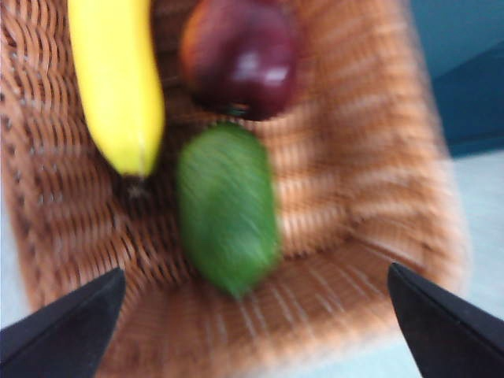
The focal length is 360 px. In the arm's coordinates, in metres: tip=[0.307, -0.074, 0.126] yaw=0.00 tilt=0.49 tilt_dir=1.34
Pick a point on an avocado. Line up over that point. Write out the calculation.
Avocado: pixel (227, 208)
Going straight down, the gripper lands at: (249, 264)
Error right in the picture ~ -0.010 m
Error up in the picture ~ 0.026 m
Picture right, in the arm's axes = (cos(yaw), sin(yaw)) = (cos(0.00), sin(0.00)) = (1.000, 0.000)
Picture up, in the arm's axes = (-sin(yaw), cos(yaw)) = (0.000, 1.000)
Move = error right * picture right + error up * picture up = -0.010 * (1.000, 0.000) + 0.026 * (0.000, 1.000) = (-0.010, 0.026) m
New position = tip + move = (0.307, -0.074) + (-0.010, 0.026) = (0.297, -0.048) m
Length of the move = sqrt((-0.010)**2 + 0.026**2) = 0.028 m
Lined up to begin with (within 0.02 m)? 0.028 >= 0.02, so no
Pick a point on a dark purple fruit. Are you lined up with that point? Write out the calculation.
Dark purple fruit: pixel (240, 55)
Going straight down, the gripper lands at: (249, 264)
Error right in the picture ~ -0.004 m
Error up in the picture ~ 0.095 m
Picture right, in the arm's axes = (cos(yaw), sin(yaw)) = (cos(0.00), sin(0.00)) = (1.000, 0.000)
Picture up, in the arm's axes = (-sin(yaw), cos(yaw)) = (0.000, 1.000)
Move = error right * picture right + error up * picture up = -0.004 * (1.000, 0.000) + 0.095 * (0.000, 1.000) = (-0.004, 0.095) m
New position = tip + move = (0.307, -0.074) + (-0.004, 0.095) = (0.303, 0.021) m
Length of the move = sqrt((-0.004)**2 + 0.095**2) = 0.095 m
Lined up (within 0.02 m)? 0.095 >= 0.02, so no
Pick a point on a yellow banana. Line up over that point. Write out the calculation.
Yellow banana: pixel (118, 79)
Going straight down, the gripper lands at: (249, 264)
Error right in the picture ~ -0.061 m
Error up in the picture ~ 0.088 m
Picture right, in the arm's axes = (cos(yaw), sin(yaw)) = (cos(0.00), sin(0.00)) = (1.000, 0.000)
Picture up, in the arm's axes = (-sin(yaw), cos(yaw)) = (0.000, 1.000)
Move = error right * picture right + error up * picture up = -0.061 * (1.000, 0.000) + 0.088 * (0.000, 1.000) = (-0.061, 0.088) m
New position = tip + move = (0.307, -0.074) + (-0.061, 0.088) = (0.246, 0.014) m
Length of the move = sqrt((-0.061)**2 + 0.088**2) = 0.107 m
Lined up to begin with (within 0.02 m)? 0.107 >= 0.02, so no
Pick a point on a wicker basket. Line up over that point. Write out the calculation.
Wicker basket: pixel (354, 158)
Going straight down, the gripper lands at: (249, 264)
Error right in the picture ~ 0.064 m
Error up in the picture ~ 0.056 m
Picture right, in the arm's axes = (cos(yaw), sin(yaw)) = (cos(0.00), sin(0.00)) = (1.000, 0.000)
Picture up, in the arm's axes = (-sin(yaw), cos(yaw)) = (0.000, 1.000)
Move = error right * picture right + error up * picture up = 0.064 * (1.000, 0.000) + 0.056 * (0.000, 1.000) = (0.064, 0.056) m
New position = tip + move = (0.307, -0.074) + (0.064, 0.056) = (0.371, -0.018) m
Length of the move = sqrt(0.064**2 + 0.056**2) = 0.085 m
Lined up to begin with (within 0.02 m)? 0.085 >= 0.02, so no
